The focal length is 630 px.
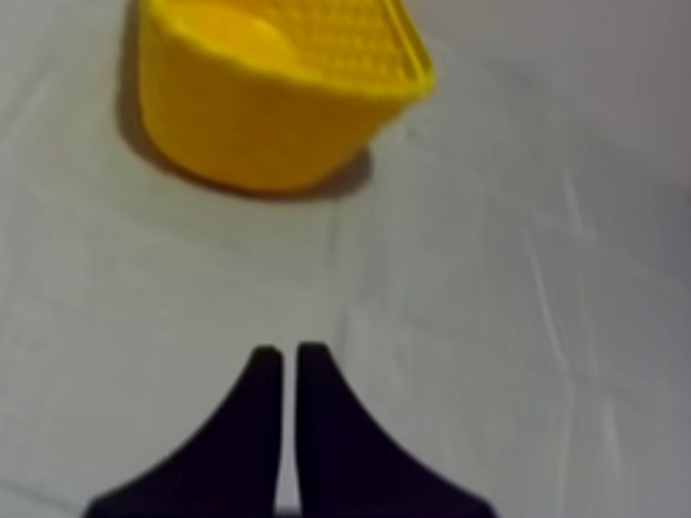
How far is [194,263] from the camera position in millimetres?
338

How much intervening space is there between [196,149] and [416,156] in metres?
0.199

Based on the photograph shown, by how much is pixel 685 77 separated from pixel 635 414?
1.371 feet

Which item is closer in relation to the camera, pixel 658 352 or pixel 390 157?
pixel 390 157

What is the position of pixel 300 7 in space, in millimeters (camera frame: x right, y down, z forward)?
(-34, -200, 467)

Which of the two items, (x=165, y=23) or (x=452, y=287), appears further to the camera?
(x=452, y=287)

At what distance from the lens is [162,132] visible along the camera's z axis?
0.345m

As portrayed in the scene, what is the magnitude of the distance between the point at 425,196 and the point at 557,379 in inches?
6.58

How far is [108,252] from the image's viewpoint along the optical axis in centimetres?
31.6

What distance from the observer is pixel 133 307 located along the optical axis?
30.6cm

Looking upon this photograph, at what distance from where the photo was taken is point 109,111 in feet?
1.199

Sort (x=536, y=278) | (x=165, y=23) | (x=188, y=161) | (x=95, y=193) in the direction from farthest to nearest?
1. (x=536, y=278)
2. (x=188, y=161)
3. (x=95, y=193)
4. (x=165, y=23)

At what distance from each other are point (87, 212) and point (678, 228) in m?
0.647

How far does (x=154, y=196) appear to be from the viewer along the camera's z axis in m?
0.349

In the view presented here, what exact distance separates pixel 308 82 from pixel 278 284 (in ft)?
0.393

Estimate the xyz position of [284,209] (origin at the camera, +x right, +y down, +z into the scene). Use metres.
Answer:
(-0.038, -0.031, 0.392)

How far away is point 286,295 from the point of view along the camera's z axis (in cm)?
35.6

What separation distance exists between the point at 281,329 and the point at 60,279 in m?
0.123

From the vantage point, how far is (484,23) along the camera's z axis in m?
0.610

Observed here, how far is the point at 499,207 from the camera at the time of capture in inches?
19.84

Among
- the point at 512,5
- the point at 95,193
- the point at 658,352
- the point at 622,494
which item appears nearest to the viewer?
the point at 95,193

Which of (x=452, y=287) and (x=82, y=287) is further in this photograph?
(x=452, y=287)

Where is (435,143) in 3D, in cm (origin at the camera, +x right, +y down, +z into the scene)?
(7.5, -9.6, 51.0)
